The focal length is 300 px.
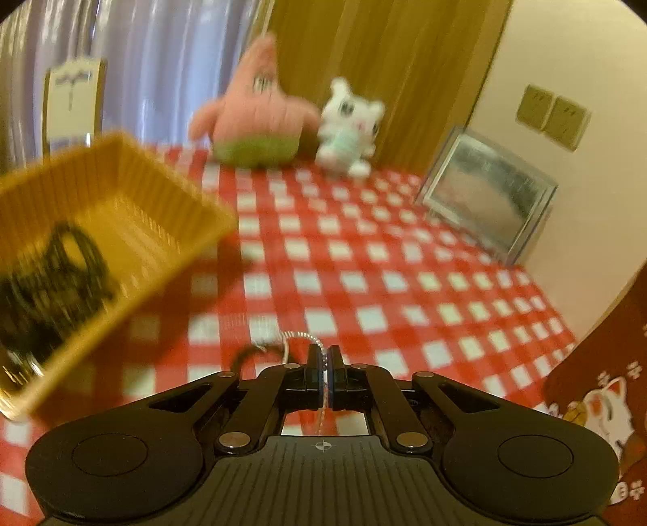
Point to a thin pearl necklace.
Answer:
[322,352]

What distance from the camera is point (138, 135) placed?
3.693 ft

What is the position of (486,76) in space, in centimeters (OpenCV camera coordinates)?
(38.6, -48.3, 52.2)

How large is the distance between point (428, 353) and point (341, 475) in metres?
0.254

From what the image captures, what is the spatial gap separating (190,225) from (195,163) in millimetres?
248

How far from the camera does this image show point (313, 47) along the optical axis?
1.459ft

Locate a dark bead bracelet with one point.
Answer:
(247,356)

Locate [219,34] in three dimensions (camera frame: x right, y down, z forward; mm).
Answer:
(-441, -1041, 913)

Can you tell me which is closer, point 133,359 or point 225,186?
point 133,359

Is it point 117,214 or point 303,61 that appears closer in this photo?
point 117,214

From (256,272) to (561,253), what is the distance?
49.0 centimetres

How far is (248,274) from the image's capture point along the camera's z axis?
0.307 meters

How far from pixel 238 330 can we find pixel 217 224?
0.104 m

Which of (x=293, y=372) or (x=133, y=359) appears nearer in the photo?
(x=293, y=372)

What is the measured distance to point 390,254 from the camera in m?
0.392

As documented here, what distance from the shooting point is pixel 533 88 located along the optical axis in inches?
16.06

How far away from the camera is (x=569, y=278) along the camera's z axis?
0.387m

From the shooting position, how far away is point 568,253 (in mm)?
388

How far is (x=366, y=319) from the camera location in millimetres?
295
